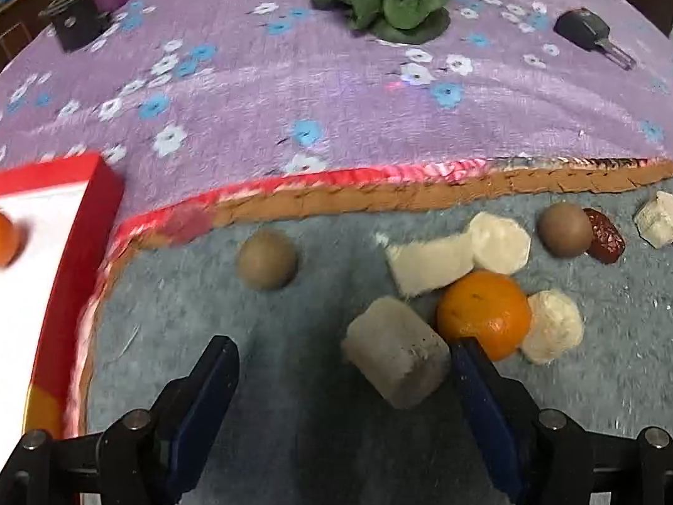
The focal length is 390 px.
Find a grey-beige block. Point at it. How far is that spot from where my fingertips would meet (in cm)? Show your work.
Where the fingertips would meet: at (344, 341), depth ≈ 13.1 cm
Grey-beige block: at (397, 360), depth ≈ 11.4 cm
Ahead = object depth - fingertip depth = 11.4 - 13.1 = -1.7 cm
Right of the fingertips ≈ 1.6 cm
Down from the fingertips ≈ 0.2 cm
Total distance = √(ahead² + right² + down²) = √((-1.7)² + 1.6² + 0.2²) = 2.3 cm
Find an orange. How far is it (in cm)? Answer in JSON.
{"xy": [485, 316], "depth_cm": 11.9}
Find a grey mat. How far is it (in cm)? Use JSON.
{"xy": [287, 476], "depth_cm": 11.4}
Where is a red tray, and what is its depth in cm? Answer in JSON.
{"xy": [98, 218], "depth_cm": 16.4}
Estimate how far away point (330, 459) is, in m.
0.118
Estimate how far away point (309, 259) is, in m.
0.156
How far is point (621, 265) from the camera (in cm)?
15.6
